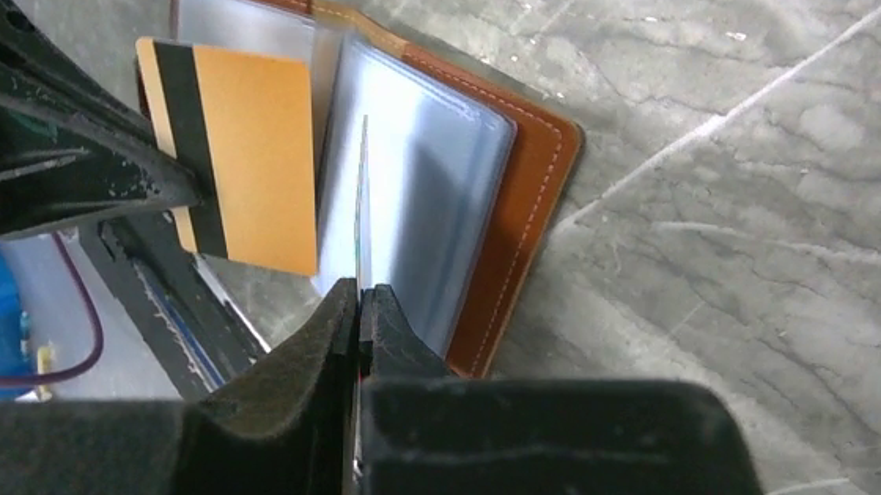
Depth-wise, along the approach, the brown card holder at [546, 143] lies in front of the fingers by 2.8 cm.
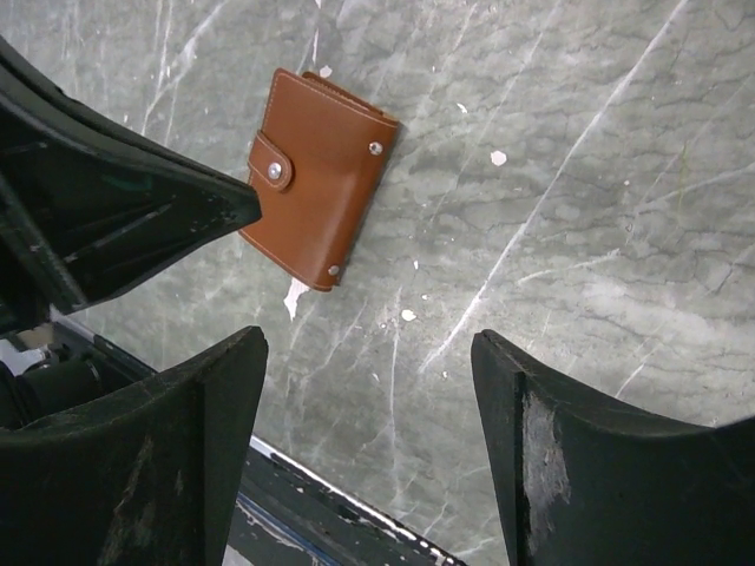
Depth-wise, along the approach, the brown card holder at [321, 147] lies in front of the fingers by 13.0 cm.
